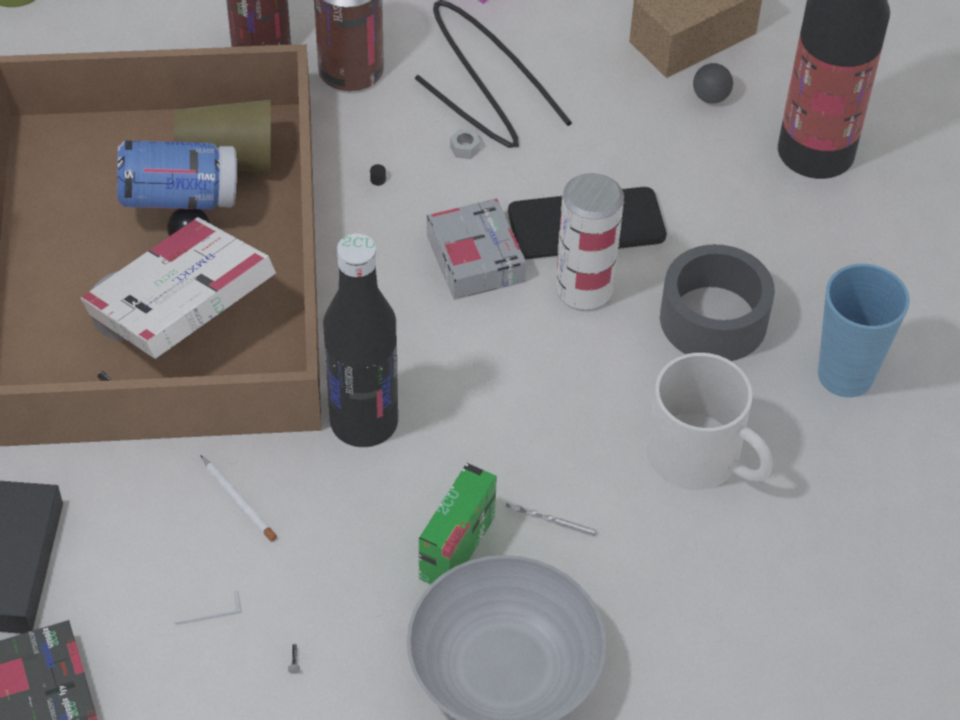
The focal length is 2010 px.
- am i right that point (74, 56) is further from camera than the bottle near (360, 350)
(A) No (B) Yes
- (B)
- Estimate how far from the lens the mug near (702, 404) is.
(A) 1.75 metres (B) 0.89 metres (C) 0.46 metres
- (A)
- How far is the box near (475, 248) from where the picture was taken?
(A) 6.89 metres (B) 3.56 metres (C) 1.83 metres (D) 13.36 metres
- (C)
- how far away is the cup near (854, 343) from the camera in this shot
(A) 3.53 metres (B) 1.70 metres (C) 7.31 metres (D) 0.82 metres
- (B)
- How far is point (130, 376) from where the picture was taken?
(A) 1.77 metres (B) 0.98 metres (C) 0.54 metres (D) 3.20 metres
- (A)
- Depth reading at point (796, 83)?
(A) 1.87 metres (B) 0.31 metres (C) 0.56 metres (D) 1.03 metres
- (A)
- Judging from the image, how far is point (59, 151) from the cup near (854, 343)?
(A) 0.31 metres (B) 0.78 metres (C) 1.23 metres (D) 0.49 metres
- (B)
- Based on this photo, what's the distance between the box near (475, 248) and the bottle near (360, 350)?
(A) 0.14 metres (B) 0.25 metres (C) 0.07 metres
- (B)
